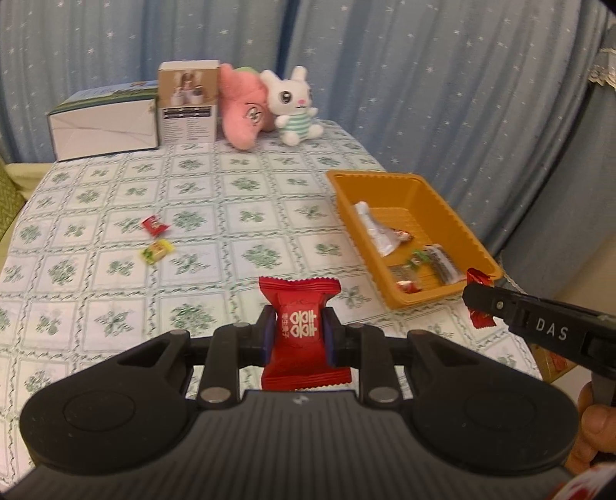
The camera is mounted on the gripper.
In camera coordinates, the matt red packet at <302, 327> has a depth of 13.5 cm.
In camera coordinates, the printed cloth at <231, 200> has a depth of 47.2 cm.
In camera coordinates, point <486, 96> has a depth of 80.9 cm.
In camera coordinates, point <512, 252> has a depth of 107.4 cm.
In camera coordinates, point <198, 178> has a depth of 50.5 cm.
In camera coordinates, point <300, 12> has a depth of 60.0 cm.
